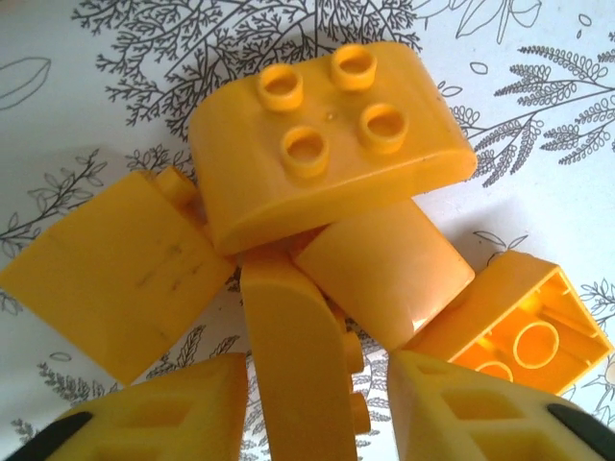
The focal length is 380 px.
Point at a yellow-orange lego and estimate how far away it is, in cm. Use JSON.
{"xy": [308, 144], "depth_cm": 7.3}
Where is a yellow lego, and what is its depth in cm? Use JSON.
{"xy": [120, 276], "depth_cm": 7.4}
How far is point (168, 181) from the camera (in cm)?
8.6
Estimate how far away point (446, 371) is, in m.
0.078
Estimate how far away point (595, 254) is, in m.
0.120
